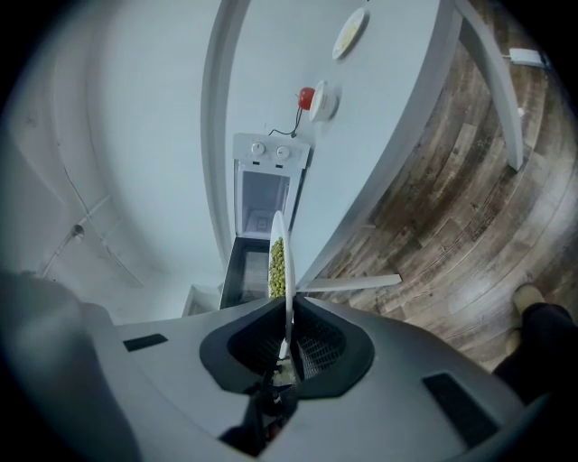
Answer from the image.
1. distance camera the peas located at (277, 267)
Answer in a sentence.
It's roughly 13.8 centimetres from the lens.
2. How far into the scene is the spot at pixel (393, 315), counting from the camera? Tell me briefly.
Looks like 69.1 centimetres.
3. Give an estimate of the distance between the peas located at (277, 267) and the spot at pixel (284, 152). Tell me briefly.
Close to 37.0 centimetres.
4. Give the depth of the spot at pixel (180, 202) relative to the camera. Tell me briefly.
Approximately 121.3 centimetres.
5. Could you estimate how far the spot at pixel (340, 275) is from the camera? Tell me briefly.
Somewhere near 143.1 centimetres.
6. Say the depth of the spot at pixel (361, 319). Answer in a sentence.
It's roughly 6.4 centimetres from the lens.
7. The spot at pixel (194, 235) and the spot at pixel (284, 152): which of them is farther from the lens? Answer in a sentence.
It's the spot at pixel (194, 235).
